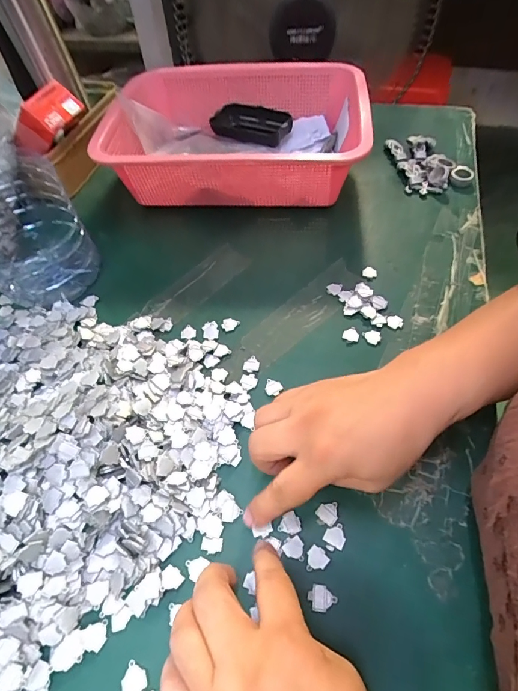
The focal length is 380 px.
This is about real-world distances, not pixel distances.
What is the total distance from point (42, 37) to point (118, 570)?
569mm

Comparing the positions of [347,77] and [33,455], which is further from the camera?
[347,77]

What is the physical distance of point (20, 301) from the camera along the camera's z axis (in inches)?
15.45

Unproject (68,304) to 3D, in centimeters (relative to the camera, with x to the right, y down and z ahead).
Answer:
(-19.1, -4.1, 38.5)

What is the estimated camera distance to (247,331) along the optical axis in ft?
1.189

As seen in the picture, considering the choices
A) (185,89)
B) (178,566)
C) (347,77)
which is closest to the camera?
(178,566)

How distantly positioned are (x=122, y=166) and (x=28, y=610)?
390 millimetres

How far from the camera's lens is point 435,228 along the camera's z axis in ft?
1.405

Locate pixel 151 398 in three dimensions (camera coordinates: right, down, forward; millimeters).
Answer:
(-85, 42, 302)

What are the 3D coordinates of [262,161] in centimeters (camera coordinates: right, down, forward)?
(0.3, -18.2, 38.1)

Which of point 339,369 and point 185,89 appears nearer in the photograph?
point 339,369

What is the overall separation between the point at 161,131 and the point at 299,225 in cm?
21.7

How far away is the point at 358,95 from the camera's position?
42.2cm

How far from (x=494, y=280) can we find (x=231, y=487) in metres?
1.364

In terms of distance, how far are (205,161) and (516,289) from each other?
30.0 cm

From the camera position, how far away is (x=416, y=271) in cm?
39.2

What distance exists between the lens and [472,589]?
0.781 ft

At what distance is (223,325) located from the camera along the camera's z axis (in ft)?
1.203

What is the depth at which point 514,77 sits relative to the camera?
4.907ft

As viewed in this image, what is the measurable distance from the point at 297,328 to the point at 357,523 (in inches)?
6.76

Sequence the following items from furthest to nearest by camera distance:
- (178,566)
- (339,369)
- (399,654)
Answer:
1. (339,369)
2. (178,566)
3. (399,654)

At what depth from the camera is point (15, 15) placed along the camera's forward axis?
1.396 feet

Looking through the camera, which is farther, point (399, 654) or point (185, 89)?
point (185, 89)
